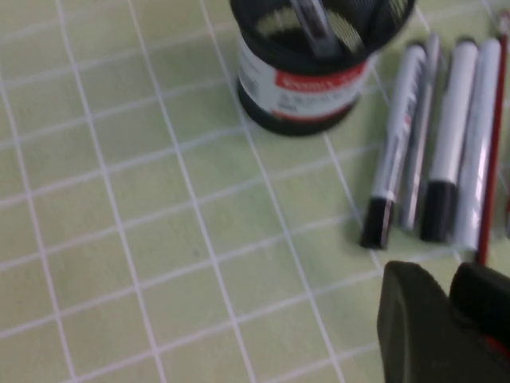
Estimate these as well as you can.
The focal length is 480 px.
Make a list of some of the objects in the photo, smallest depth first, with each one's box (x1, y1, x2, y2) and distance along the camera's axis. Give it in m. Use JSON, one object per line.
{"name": "silver pen", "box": [291, 0, 340, 58], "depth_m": 0.257}
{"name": "black pen holder cup", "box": [230, 0, 415, 136], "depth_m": 0.258}
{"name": "white marker", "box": [360, 44, 426, 249], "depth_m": 0.285}
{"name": "white marker", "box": [421, 39, 478, 243], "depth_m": 0.287}
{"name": "red pencil", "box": [476, 10, 510, 265], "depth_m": 0.289}
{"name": "white marker", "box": [453, 38, 501, 251], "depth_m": 0.292}
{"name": "silver pen", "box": [400, 33, 441, 231], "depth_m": 0.302}

